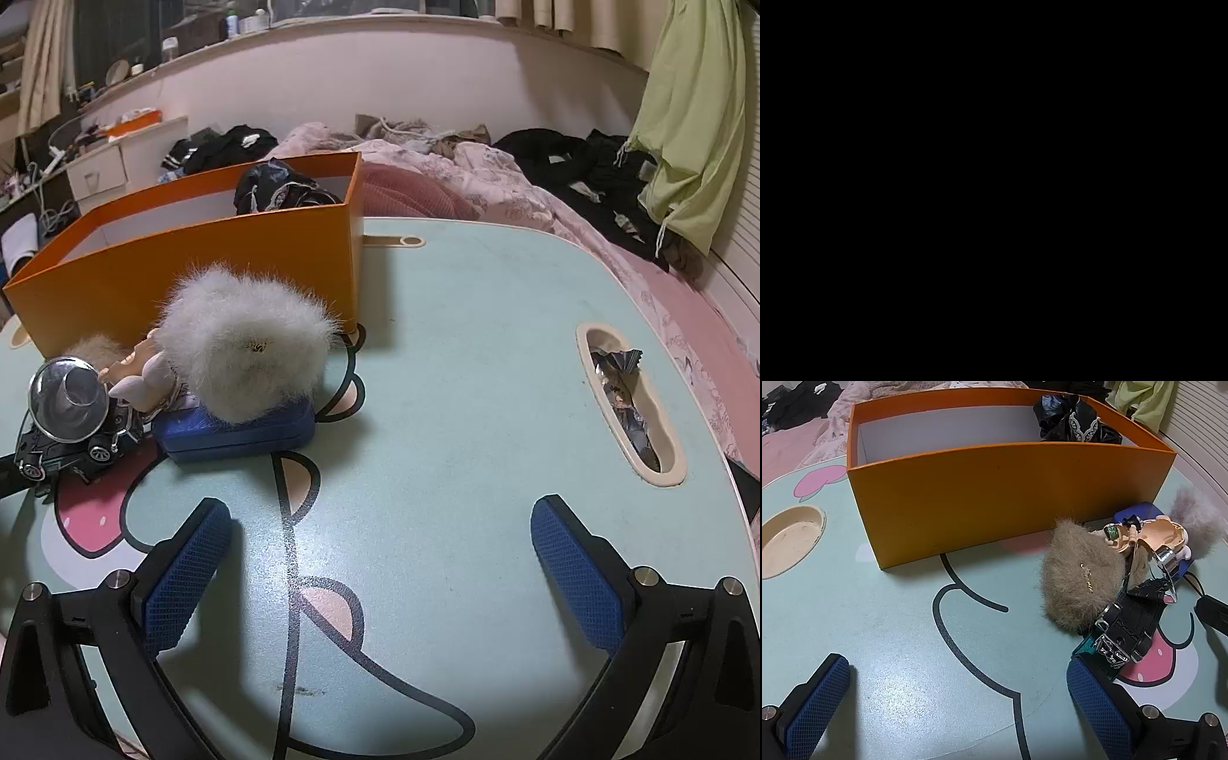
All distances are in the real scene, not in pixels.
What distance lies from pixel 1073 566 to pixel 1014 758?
8.7 centimetres

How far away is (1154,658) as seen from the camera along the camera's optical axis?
4.77 inches

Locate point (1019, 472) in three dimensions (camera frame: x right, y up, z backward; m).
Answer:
(0.013, 0.048, -0.121)

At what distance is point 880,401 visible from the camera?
0.513ft

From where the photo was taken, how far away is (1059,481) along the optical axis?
0.137m

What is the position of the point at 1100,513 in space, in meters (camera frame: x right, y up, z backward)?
(0.080, 0.043, -0.180)

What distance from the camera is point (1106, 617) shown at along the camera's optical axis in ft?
0.335

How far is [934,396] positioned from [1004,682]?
21.1 cm

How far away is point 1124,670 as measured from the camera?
0.116 m

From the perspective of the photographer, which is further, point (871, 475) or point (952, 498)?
point (952, 498)

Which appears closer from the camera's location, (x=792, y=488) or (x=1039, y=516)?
(x=1039, y=516)

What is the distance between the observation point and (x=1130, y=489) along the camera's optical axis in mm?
170

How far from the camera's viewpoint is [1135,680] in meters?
0.112

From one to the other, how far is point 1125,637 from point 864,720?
4.62 inches

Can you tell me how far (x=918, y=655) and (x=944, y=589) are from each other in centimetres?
3.8

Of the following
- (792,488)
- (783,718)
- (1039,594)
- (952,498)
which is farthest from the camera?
(792,488)

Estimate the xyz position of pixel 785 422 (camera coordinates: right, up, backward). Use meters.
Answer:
(-0.863, 0.672, -0.699)

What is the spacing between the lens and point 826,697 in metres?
0.074

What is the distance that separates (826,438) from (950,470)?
2.282 feet

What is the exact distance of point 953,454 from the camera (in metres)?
0.098

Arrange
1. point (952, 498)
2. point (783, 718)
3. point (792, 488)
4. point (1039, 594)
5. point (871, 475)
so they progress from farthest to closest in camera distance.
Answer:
point (792, 488) → point (1039, 594) → point (952, 498) → point (871, 475) → point (783, 718)

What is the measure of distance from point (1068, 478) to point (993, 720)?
129 millimetres

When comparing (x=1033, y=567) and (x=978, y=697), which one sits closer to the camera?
(x=978, y=697)
